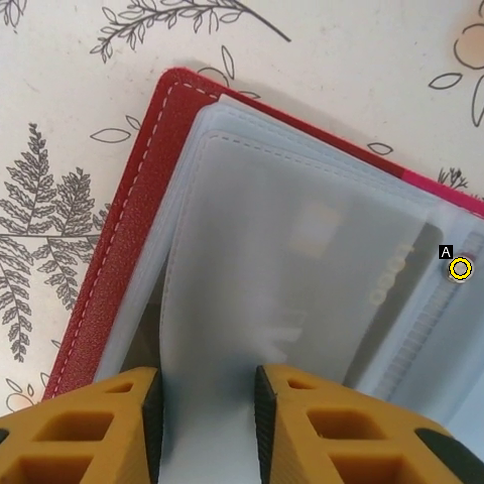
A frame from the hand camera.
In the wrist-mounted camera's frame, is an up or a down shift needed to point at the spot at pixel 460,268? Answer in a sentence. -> Nudge it up.
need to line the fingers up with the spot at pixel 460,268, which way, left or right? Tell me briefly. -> Right.
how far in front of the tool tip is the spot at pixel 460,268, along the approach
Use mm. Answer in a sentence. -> That'd be 10 mm.
